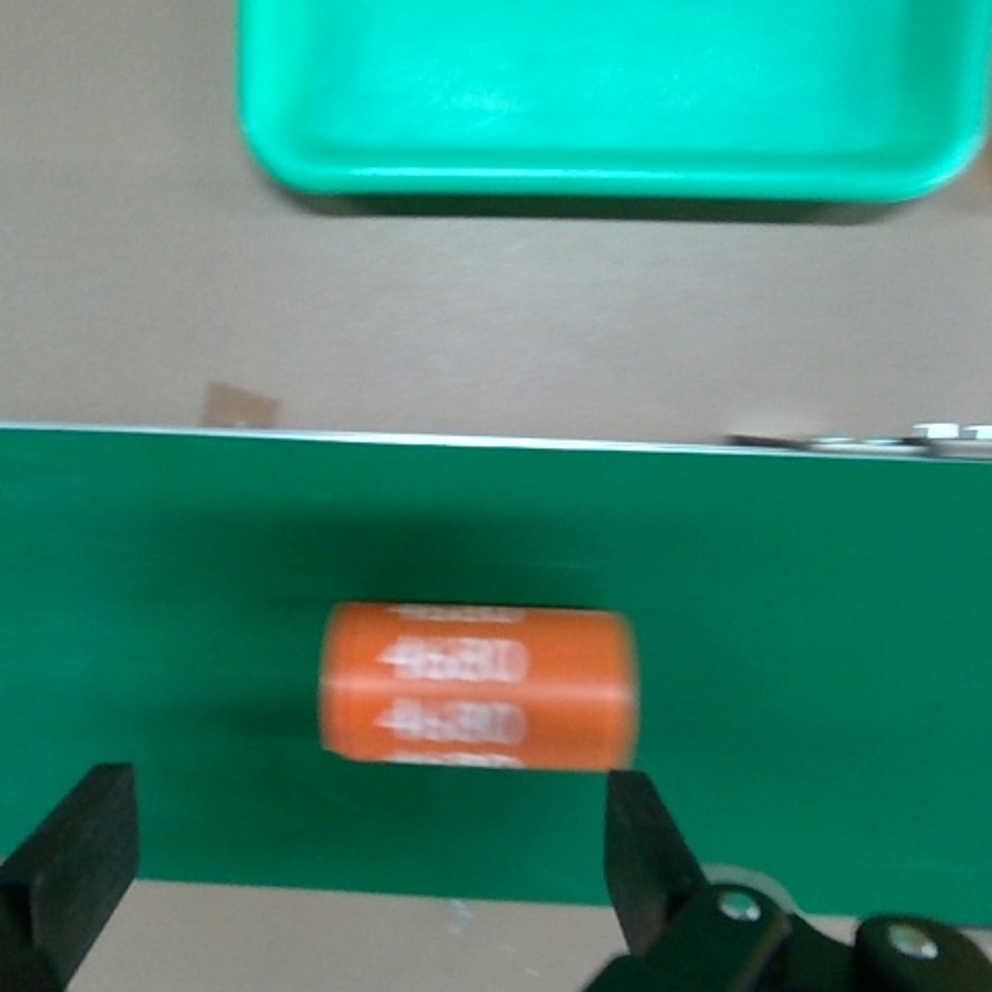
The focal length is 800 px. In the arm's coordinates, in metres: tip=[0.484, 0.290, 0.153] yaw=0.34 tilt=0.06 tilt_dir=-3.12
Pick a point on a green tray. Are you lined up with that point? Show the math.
Green tray: pixel (643, 98)
Going straight down, the gripper lands at: (393, 728)
Error right in the image ≈ 0.084 m
Error up in the image ≈ 0.191 m
Image right, in the arm's axes = (cos(yaw), sin(yaw)) = (cos(0.34), sin(0.34)) = (0.943, 0.333)
Image up, in the arm's axes = (-sin(yaw), cos(yaw)) = (-0.333, 0.943)
Move = error right * image right + error up * image up = 0.084 * (0.943, 0.333) + 0.191 * (-0.333, 0.943) = (0.016, 0.208) m
Target = tip + move = (0.484, 0.290) + (0.016, 0.208) = (0.500, 0.498) m
Length of the move = sqrt(0.016^2 + 0.208^2) = 0.209 m
Lined up (within 0.02 m)? 0.209 >= 0.02, so no
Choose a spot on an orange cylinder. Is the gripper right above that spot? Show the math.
Orange cylinder: pixel (492, 687)
Going straight down, the gripper lands at: (393, 728)
Error right in the image ≈ 0.024 m
Error up in the image ≈ 0.011 m
Image right, in the arm's axes = (cos(yaw), sin(yaw)) = (cos(0.34), sin(0.34)) = (0.943, 0.333)
Image up, in the arm's axes = (-sin(yaw), cos(yaw)) = (-0.333, 0.943)
Move = error right * image right + error up * image up = 0.024 * (0.943, 0.333) + 0.011 * (-0.333, 0.943) = (0.019, 0.018) m
Target = tip + move = (0.484, 0.290) + (0.019, 0.018) = (0.503, 0.308) m
Length of the move = sqrt(0.019^2 + 0.018^2) = 0.026 m
Lined up (within 0.02 m)? 0.026 >= 0.02, so no
